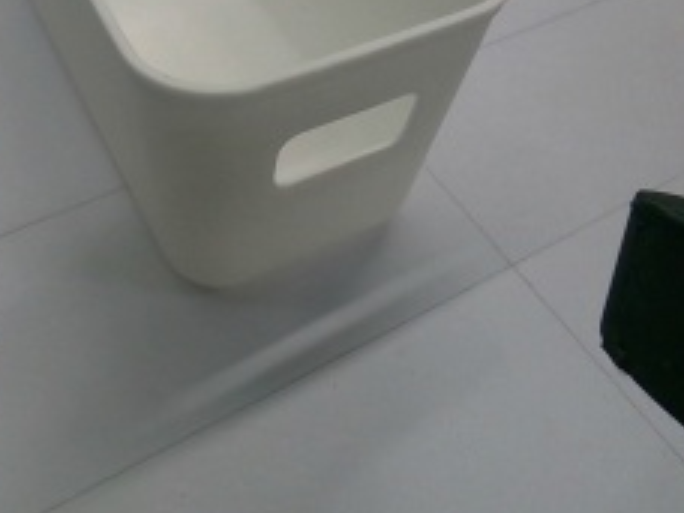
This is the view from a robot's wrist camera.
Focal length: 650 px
viewer distance to point [88, 271] (m) = 0.206
point [634, 22] compared to point [412, 220], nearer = point [412, 220]
point [676, 433] to point [412, 220] straight line (m) = 0.104
measured depth of point [523, 403] (m) = 0.205
sensor-to-point [676, 433] distance (m) = 0.208
far object point [445, 142] vs point [595, 55] = point [595, 55]
point [88, 271] distance from point [445, 142] (m) = 0.143
point [595, 55] distance from point [523, 403] (m) = 0.171
